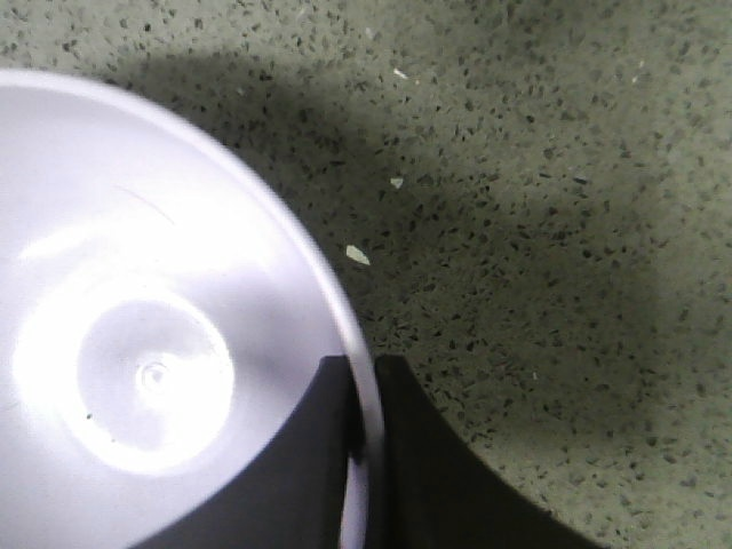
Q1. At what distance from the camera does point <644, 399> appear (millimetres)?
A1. Estimated at 160 mm.

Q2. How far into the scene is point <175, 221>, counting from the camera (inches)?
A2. It's 5.7 in away.

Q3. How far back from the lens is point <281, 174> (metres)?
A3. The depth is 0.157 m.

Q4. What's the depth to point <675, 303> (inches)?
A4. 6.2 in or so.

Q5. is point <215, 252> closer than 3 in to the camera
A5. No.

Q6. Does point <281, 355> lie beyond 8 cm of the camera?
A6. Yes.

